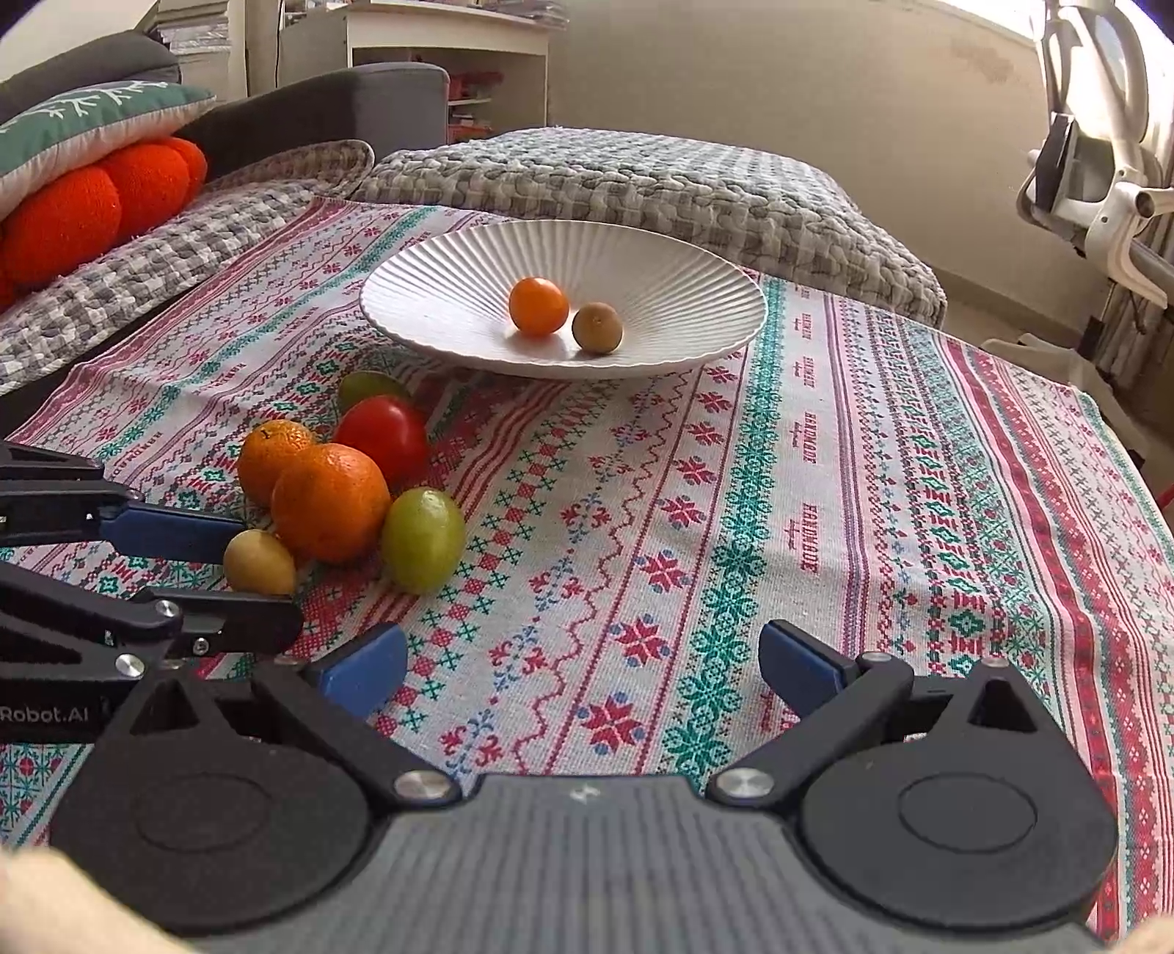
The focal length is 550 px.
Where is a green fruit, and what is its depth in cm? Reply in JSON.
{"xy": [422, 544], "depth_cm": 15.6}
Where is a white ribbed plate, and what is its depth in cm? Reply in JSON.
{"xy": [687, 306], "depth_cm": 28.8}
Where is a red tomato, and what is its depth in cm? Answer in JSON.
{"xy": [381, 425], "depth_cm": 18.9}
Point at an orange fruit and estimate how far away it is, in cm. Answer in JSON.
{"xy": [332, 498], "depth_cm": 15.2}
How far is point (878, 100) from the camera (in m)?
1.23
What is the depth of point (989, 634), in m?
0.15
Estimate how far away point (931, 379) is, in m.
0.30
